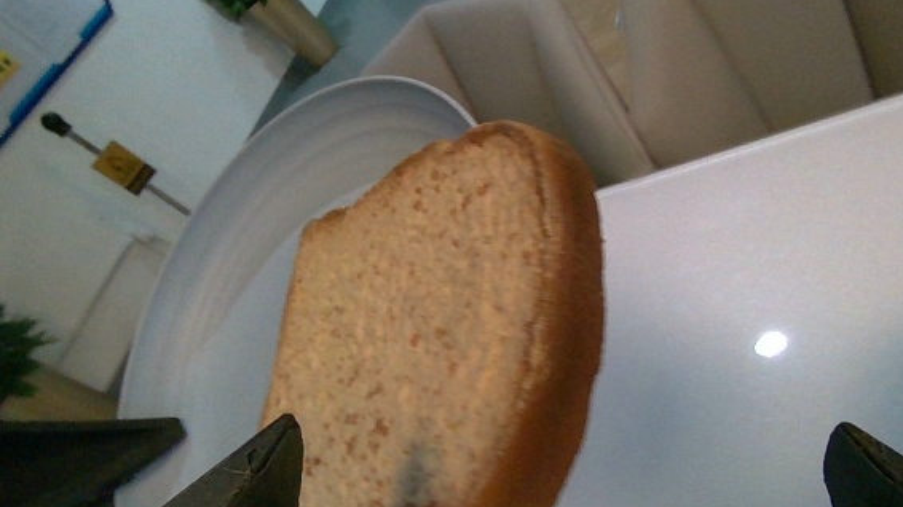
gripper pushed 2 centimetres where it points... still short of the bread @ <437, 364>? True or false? True
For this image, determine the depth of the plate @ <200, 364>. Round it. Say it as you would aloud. Twenty-seven centimetres
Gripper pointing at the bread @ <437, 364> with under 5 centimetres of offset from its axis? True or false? True
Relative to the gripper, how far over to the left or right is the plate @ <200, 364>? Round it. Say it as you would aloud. Fourteen centimetres left
